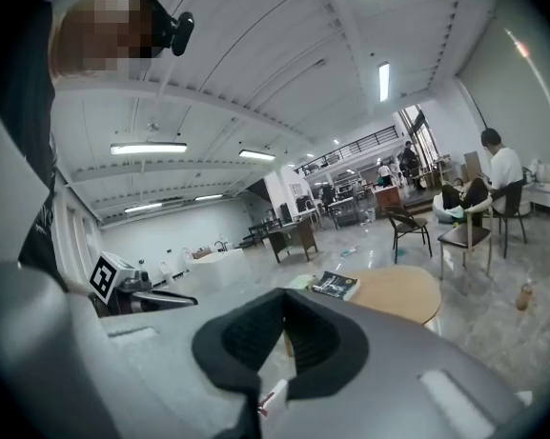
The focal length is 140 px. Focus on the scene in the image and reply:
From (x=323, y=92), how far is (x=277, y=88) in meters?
0.965

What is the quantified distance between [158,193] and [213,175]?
6.111ft

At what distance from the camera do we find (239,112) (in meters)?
1.959

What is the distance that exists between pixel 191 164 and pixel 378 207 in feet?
16.155

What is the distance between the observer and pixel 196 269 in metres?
3.110

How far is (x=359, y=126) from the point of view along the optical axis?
3227 mm

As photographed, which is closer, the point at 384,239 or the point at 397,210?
the point at 397,210

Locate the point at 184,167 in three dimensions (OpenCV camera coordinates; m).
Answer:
(-2.137, -1.216, 2.994)

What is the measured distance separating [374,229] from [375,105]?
3.168 m

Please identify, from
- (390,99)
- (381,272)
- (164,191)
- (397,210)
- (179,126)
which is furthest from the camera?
(164,191)

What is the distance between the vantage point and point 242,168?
14.109 feet

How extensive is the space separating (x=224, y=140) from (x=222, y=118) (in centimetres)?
70.7

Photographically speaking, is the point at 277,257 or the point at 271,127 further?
the point at 277,257

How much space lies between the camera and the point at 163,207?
14.715 ft

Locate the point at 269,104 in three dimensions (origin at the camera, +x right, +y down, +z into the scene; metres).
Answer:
(-0.130, -2.034, 2.137)

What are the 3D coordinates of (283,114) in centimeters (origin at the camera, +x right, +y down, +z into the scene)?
(14.7, -213.6, 253.9)

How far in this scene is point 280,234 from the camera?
3.204 m

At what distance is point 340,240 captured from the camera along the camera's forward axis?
2999 millimetres

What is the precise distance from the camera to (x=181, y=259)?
497.0 centimetres

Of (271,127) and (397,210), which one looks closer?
(397,210)

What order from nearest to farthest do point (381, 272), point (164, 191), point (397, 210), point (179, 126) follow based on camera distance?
point (381, 272), point (397, 210), point (179, 126), point (164, 191)

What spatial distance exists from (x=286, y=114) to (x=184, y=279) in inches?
220.07

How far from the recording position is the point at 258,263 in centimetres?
353.3
